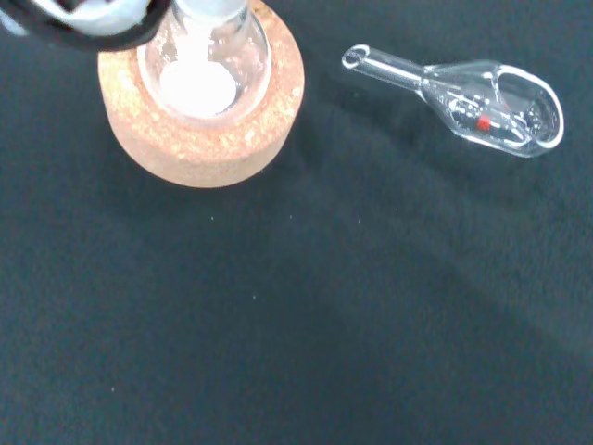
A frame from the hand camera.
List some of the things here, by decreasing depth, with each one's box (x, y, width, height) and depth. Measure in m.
- glass weighing funnel: [342, 44, 222, 114], 0.257 m
- round glass flask: [137, 0, 134, 127], 0.207 m

